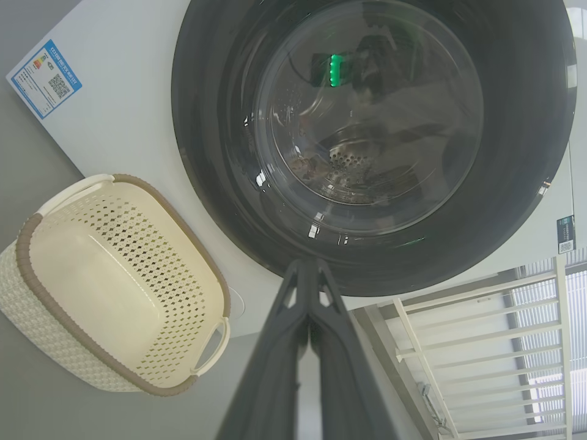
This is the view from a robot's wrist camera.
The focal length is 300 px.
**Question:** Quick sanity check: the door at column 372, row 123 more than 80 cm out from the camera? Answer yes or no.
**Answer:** no

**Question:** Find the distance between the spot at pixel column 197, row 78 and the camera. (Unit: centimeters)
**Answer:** 35.1 cm

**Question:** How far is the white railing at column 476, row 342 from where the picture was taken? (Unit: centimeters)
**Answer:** 140.4 cm

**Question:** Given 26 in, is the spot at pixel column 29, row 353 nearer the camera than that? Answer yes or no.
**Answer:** yes

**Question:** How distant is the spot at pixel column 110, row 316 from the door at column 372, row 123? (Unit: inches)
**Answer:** 19.3 in

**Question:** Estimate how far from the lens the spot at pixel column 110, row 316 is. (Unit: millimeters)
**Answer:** 483 mm

